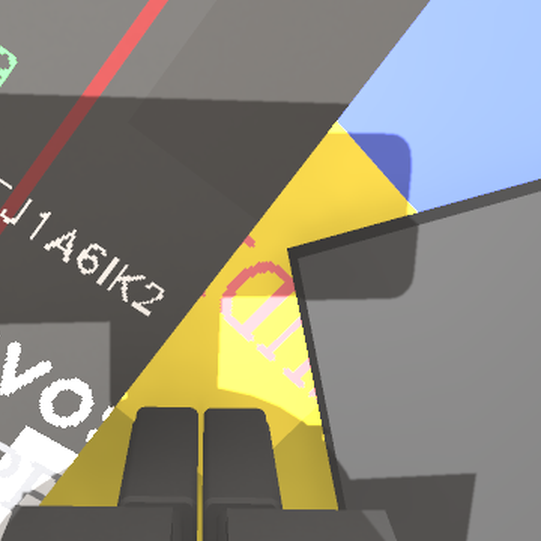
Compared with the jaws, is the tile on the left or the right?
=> right
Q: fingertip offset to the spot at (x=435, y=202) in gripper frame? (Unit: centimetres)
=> right 3.6cm; up 4.0cm; forward 1.3cm
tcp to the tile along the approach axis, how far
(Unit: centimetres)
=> 0.9cm
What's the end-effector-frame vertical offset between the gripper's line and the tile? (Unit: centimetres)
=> up 1.6cm
